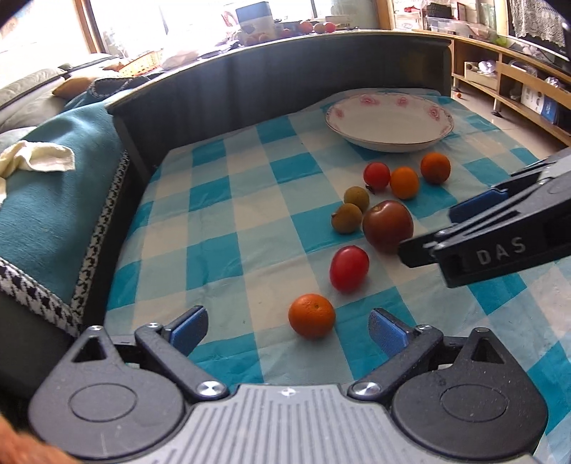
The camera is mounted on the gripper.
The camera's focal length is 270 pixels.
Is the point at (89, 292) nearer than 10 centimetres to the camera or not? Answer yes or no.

No

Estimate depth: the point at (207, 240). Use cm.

26.3 centimetres

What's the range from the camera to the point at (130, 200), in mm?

386 millimetres

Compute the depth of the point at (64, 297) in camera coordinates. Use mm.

192 millimetres

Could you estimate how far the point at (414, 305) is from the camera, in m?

0.177 metres

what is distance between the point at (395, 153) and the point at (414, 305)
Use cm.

21.2 centimetres

